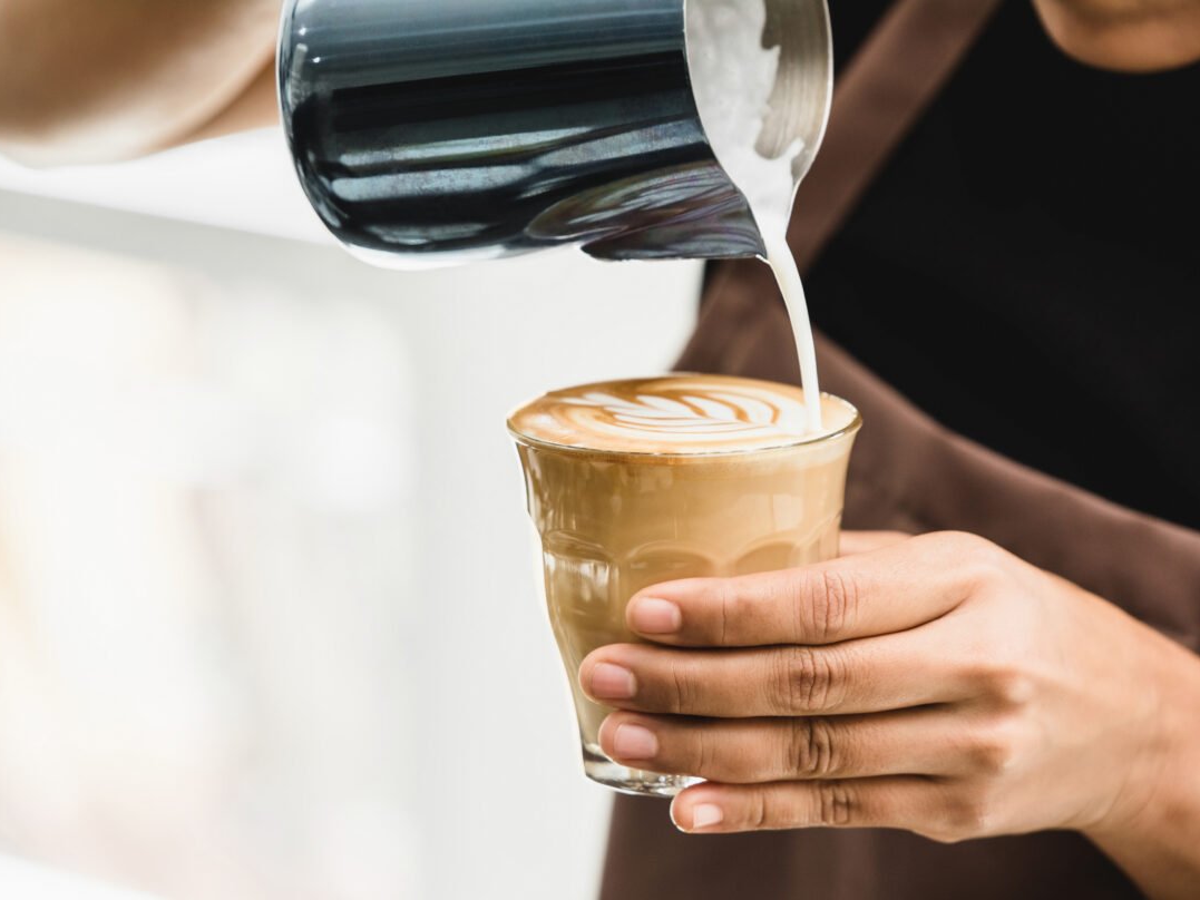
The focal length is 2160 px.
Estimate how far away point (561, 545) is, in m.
0.56
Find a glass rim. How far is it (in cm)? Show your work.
Position in the image: (693, 452)
Edge pixels: (514, 440), (860, 427)
Apparent size = √((860 − 514)² + (440 − 427)²) = 346 px
True size ≈ 8.5 cm
Depth = focal length × true size / apparent size = 2160 × 8.5 / 346 = 53.1 cm
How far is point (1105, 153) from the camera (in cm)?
69.6
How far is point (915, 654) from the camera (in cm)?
52.3
